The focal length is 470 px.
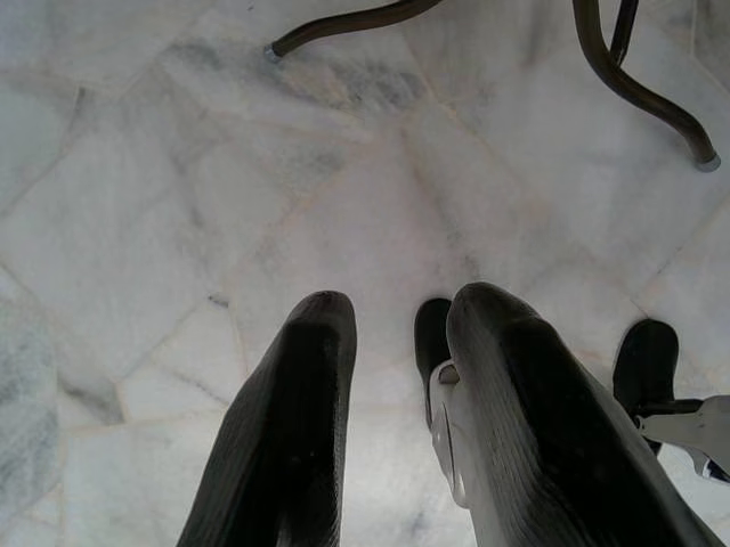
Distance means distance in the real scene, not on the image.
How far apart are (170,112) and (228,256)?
235 millimetres

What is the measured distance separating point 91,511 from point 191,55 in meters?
0.682

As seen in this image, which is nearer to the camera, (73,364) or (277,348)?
(277,348)

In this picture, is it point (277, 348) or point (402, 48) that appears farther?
point (402, 48)

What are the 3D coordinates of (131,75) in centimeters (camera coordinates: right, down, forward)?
(-35.6, -29.6, 70.1)

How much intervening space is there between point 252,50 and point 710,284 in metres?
0.728

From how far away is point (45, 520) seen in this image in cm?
68.0

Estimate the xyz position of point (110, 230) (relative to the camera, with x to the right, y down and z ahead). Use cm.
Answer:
(-38.1, -6.1, 68.8)

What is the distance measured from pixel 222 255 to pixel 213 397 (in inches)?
7.95

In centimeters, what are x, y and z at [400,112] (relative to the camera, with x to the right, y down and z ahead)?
(4.6, -22.9, 67.0)

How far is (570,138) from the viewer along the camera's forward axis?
2.167 ft

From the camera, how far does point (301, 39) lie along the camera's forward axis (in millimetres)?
629

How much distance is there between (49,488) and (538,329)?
83.6 cm

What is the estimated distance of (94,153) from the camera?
697 millimetres

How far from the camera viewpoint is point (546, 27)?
668 mm

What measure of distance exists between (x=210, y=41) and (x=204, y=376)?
1.616ft

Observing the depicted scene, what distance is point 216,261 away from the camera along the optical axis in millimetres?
674

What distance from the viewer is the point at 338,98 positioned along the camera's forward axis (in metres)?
0.674

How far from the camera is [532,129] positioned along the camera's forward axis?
0.663m

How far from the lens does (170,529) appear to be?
0.666 meters
